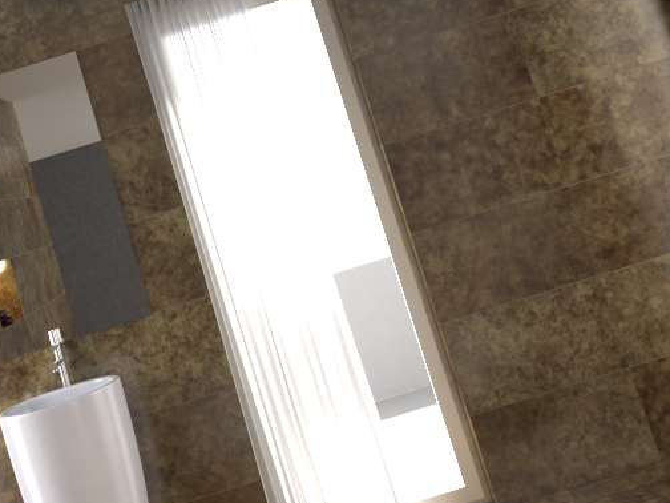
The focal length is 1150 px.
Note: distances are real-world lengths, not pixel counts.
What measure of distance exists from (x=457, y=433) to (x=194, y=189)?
4.56 ft

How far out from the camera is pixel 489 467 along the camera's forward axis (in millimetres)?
4640

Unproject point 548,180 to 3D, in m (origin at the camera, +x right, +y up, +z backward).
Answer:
(0.82, 0.29, -4.59)

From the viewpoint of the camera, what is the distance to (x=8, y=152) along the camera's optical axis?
14.6 ft

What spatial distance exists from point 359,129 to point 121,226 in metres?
1.02

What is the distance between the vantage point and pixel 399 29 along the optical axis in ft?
14.8

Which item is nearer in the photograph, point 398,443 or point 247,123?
point 247,123

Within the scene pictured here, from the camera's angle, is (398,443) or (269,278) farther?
(398,443)

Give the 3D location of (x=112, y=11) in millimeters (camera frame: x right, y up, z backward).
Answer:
(-881, 944, -4437)

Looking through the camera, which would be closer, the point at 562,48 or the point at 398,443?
the point at 562,48

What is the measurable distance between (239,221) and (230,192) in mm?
119

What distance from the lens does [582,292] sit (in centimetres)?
462

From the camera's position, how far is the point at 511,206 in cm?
459

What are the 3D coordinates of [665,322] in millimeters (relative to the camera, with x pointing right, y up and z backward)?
(1246, -249, -4649)

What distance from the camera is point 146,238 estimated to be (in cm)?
450

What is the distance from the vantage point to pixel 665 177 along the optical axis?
15.1 feet

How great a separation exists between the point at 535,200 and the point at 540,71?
50 cm

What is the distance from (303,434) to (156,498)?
62 centimetres

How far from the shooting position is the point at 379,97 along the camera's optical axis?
453 cm

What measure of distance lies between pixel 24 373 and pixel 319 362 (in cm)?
114

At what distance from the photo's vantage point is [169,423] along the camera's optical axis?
455cm
